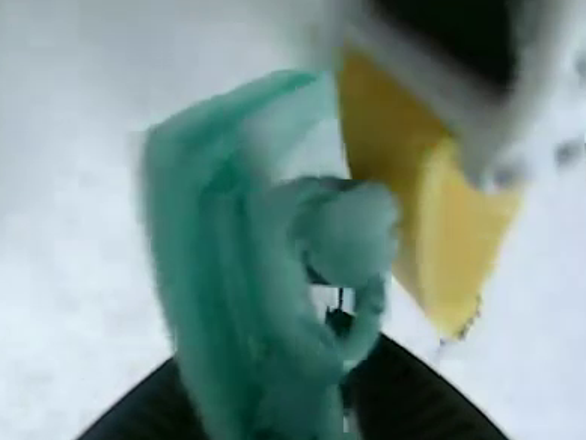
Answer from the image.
which of the spot at pixel x=421, y=412 and the spot at pixel x=139, y=281 does the camera see from farther away
A: the spot at pixel x=139, y=281 B: the spot at pixel x=421, y=412

A

Report the depth value at the spot at pixel x=116, y=391.
A: 0.266 meters B: 0.127 meters C: 0.029 meters D: 0.061 meters

A

What's the camera depth reading for the spot at pixel x=113, y=186?
A: 0.043 meters B: 0.136 meters C: 0.077 meters D: 0.243 meters

D

From this vantage point, how far off is the spot at pixel x=35, y=309?
A: 0.244 meters B: 0.538 meters

A

How far does the camera sit from the spot at pixel x=170, y=71?
A: 0.240 meters B: 0.515 meters C: 0.112 meters

A

depth from camera for the spot at pixel x=24, y=273
A: 0.133 meters B: 0.238 meters

B

